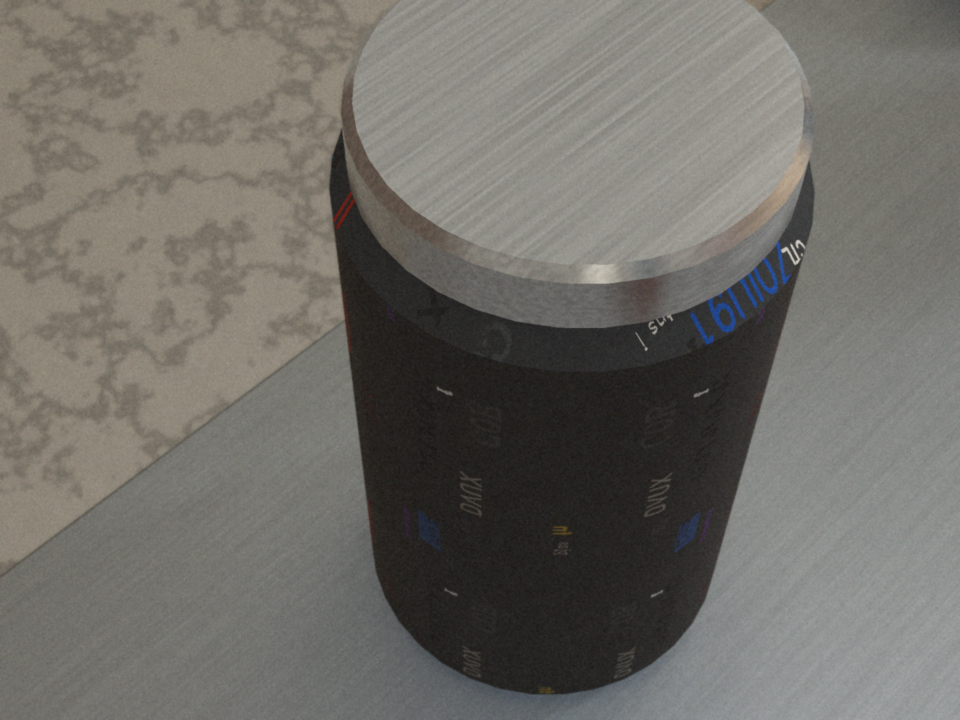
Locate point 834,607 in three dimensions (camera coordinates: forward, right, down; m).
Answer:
(0.354, 0.085, 0.060)

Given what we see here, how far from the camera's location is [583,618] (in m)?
0.30

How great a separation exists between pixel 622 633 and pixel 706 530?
0.106 feet

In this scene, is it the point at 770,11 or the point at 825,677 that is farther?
the point at 770,11

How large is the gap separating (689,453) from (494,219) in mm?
65

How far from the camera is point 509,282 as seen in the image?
0.22 metres

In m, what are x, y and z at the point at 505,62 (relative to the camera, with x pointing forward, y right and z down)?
(0.243, 0.004, -0.049)

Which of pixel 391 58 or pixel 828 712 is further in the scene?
pixel 828 712

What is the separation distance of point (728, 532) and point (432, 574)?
0.309 feet

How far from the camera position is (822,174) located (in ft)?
1.43

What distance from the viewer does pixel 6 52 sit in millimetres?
1756

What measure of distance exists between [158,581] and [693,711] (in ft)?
0.43

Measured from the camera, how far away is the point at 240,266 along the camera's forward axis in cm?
156.5

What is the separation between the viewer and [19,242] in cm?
158.4

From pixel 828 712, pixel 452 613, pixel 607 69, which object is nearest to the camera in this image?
pixel 607 69

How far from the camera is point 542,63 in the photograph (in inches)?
9.55

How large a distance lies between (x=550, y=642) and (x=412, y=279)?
108 mm

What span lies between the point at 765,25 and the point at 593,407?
0.234 feet

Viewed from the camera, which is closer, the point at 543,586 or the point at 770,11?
the point at 543,586

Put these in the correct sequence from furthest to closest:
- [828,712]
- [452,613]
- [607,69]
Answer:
[828,712] > [452,613] > [607,69]

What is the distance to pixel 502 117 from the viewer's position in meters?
0.23

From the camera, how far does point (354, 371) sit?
11.09 inches

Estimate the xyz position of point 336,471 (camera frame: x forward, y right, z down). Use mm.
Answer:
(376, -37, 29)
